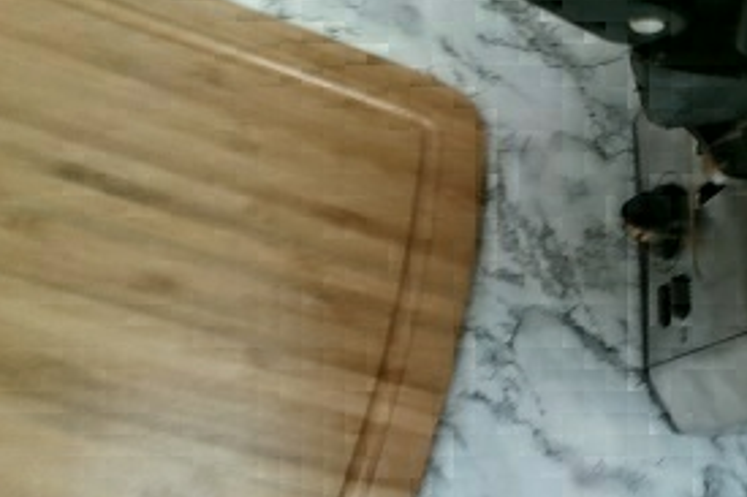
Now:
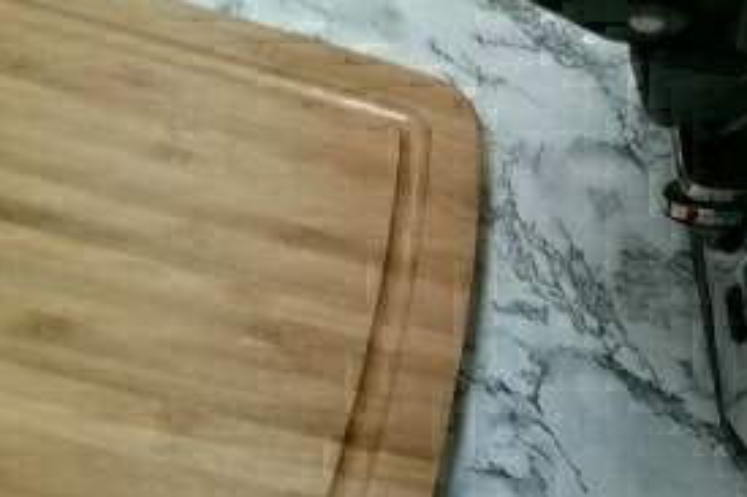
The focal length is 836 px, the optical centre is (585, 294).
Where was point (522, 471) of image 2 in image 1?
[498, 397]
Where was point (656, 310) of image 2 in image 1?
[605, 280]
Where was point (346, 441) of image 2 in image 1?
[378, 377]
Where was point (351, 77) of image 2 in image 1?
[381, 82]
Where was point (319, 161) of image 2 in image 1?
[356, 155]
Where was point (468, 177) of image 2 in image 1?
[470, 174]
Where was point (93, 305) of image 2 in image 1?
[191, 267]
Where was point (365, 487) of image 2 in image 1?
[391, 410]
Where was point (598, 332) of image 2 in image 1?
[561, 295]
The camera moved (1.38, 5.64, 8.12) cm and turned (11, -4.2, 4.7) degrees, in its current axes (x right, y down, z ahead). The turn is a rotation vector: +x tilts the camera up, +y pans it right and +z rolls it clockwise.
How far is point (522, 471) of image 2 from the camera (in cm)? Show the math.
Same point in image 1: (498, 397)
Lens distortion: small
Without the rotation = (498, 397) rotated by (-11, 4.2, -4.7) degrees = (573, 570)
Shift in y = 570 − 471 = 99 px
Pixels from centre = 570 − 294 = 276 px
Depth = (focal length × move down − pixels from centre × move ahead) ÷ shift = (836 × 5.64 − 276 × 8.12) ÷ 99 = (4715.04 − 2241.12) ÷ 99 = 2473.92 ÷ 99 = 25.0 cm
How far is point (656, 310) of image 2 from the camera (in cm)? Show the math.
Same point in image 1: (605, 280)
Lens distortion: small
Without the rotation = (605, 280) rotated by (-11, 4.2, -4.7) degrees = (673, 438)
Shift in y = 438 − 310 = 128 px
Pixels from centre = 438 − 294 = 144 px
Depth = (focal length × move down − pixels from centre × move ahead) ÷ shift = (836 × 5.64 − 144 × 8.12) ÷ 128 = (4715.04 − 1169.28) ÷ 128 = 3545.76 ÷ 128 = 27.7 cm
